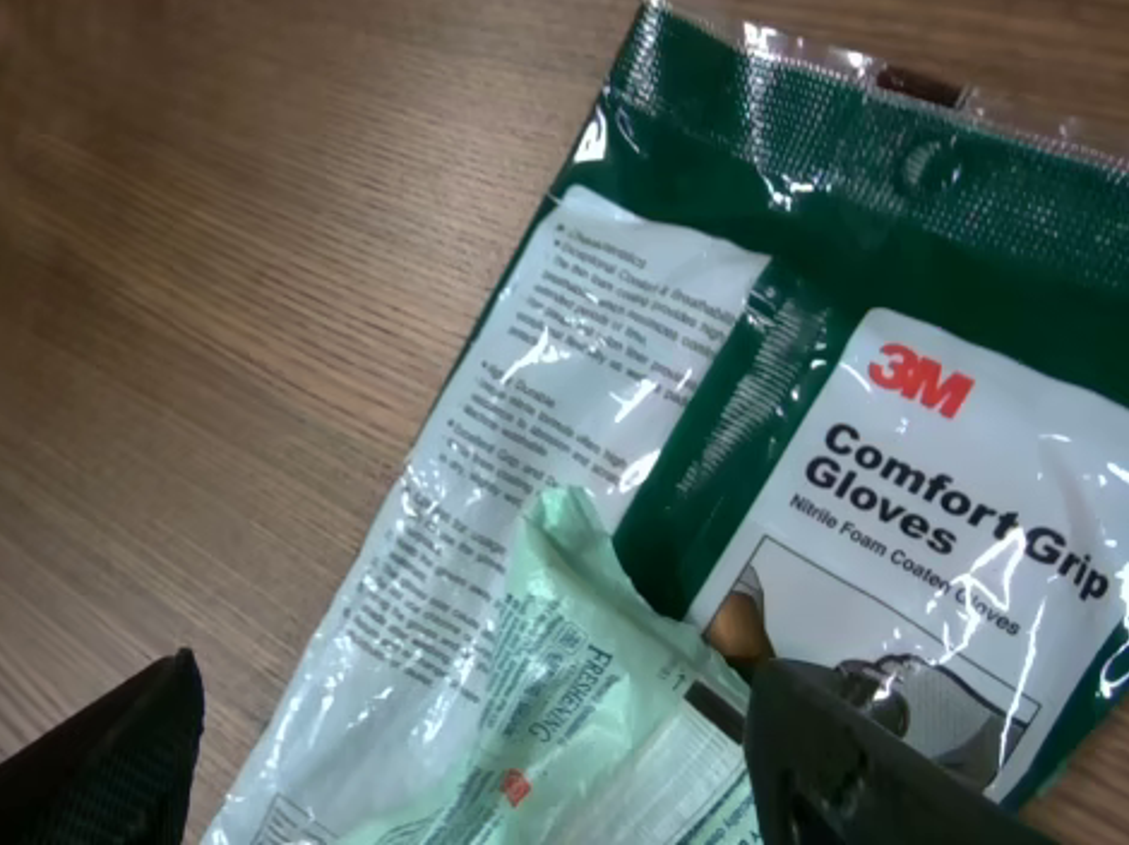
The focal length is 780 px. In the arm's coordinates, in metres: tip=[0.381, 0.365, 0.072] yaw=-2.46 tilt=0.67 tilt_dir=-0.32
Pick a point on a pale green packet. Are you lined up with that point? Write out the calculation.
Pale green packet: at (601, 764)
Spot straight below the gripper: (564, 646)
Error right in the picture ≈ 0.006 m
Error up in the picture ≈ -0.018 m
Picture right, in the arm's axes = (cos(yaw), sin(yaw)) = (cos(-2.46), sin(-2.46)) = (-0.777, -0.630)
Picture up, in the arm's axes = (-sin(yaw), cos(yaw)) = (0.630, -0.777)
Move = error right * picture right + error up * picture up = 0.006 * (-0.777, -0.630) + (-0.018) * (0.630, -0.777) = (-0.016, 0.010) m
Target = tip + move = (0.381, 0.365) + (-0.016, 0.010) = (0.365, 0.375) m
Distance to move = sqrt((-0.016)^2 + 0.010^2) = 0.019 m
Lined up (within 0.02 m)? 0.019 < 0.02, so yes
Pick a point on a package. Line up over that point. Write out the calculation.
Package: at (861, 337)
Spot straight below the gripper: (564, 646)
Error right in the picture ≈ 0.048 m
Error up in the picture ≈ 0.055 m
Picture right, in the arm's axes = (cos(yaw), sin(yaw)) = (cos(-2.46), sin(-2.46)) = (-0.777, -0.630)
Picture up, in the arm's axes = (-sin(yaw), cos(yaw)) = (0.630, -0.777)
Move = error right * picture right + error up * picture up = 0.048 * (-0.777, -0.630) + 0.055 * (0.630, -0.777) = (-0.003, -0.073) m
Target = tip + move = (0.381, 0.365) + (-0.003, -0.073) = (0.378, 0.292) m
Distance to move = sqrt((-0.003)^2 + (-0.073)^2) = 0.073 m
Already lined up (within 0.02 m)? 0.073 >= 0.02, so no
